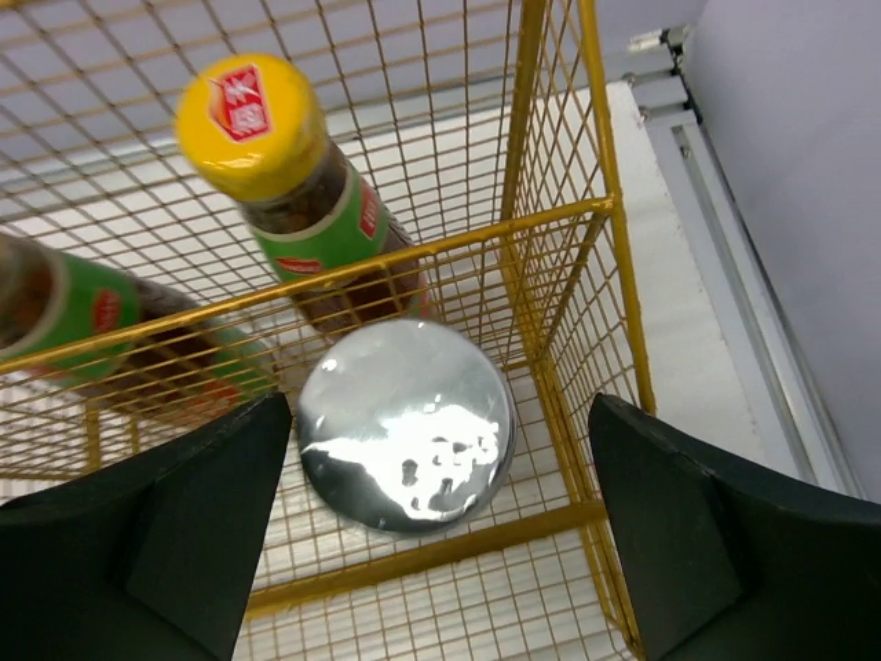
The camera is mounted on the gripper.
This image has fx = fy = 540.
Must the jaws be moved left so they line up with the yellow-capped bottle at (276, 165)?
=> yes
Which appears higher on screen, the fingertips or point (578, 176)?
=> point (578, 176)
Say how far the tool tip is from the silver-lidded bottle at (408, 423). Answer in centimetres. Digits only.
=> 1.5
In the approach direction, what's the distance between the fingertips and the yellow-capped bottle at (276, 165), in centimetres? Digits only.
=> 1.9
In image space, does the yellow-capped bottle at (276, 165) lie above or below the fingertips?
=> above
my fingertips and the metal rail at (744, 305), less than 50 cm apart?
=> yes
